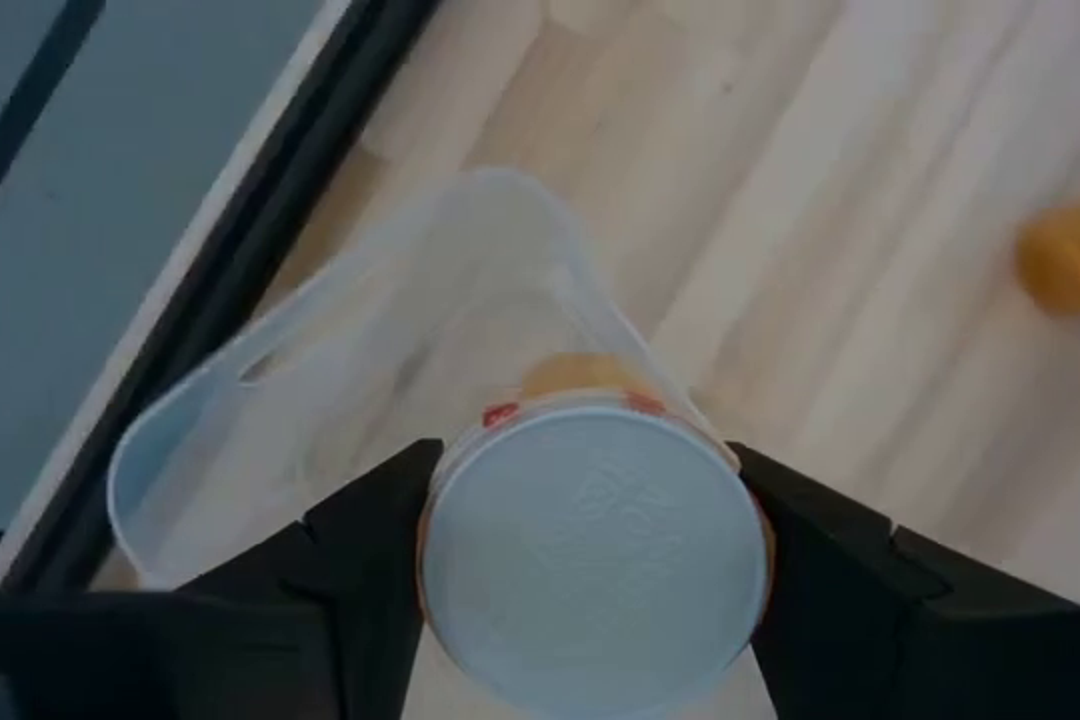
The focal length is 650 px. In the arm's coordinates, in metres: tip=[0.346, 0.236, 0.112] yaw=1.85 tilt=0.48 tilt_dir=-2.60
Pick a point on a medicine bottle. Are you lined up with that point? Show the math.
Medicine bottle: at (595, 551)
Going straight down, the gripper lands at: (586, 479)
Error right in the image ≈ 0.003 m
Error up in the image ≈ -0.008 m
Image right, in the arm's axes = (cos(yaw), sin(yaw)) = (cos(1.85), sin(1.85)) = (-0.276, 0.961)
Image up, in the arm's axes = (-sin(yaw), cos(yaw)) = (-0.961, -0.276)
Move = error right × image right + error up × image up = 0.003 × (-0.276, 0.961) + (-0.008) × (-0.961, -0.276) = (0.007, 0.005) m
Goal = tip + move = (0.346, 0.236) + (0.007, 0.005) = (0.353, 0.241) m
Length of the move = √(0.007² + 0.005²) = 0.009 m
Lined up (within 0.02 m)? 0.009 < 0.02, so yes
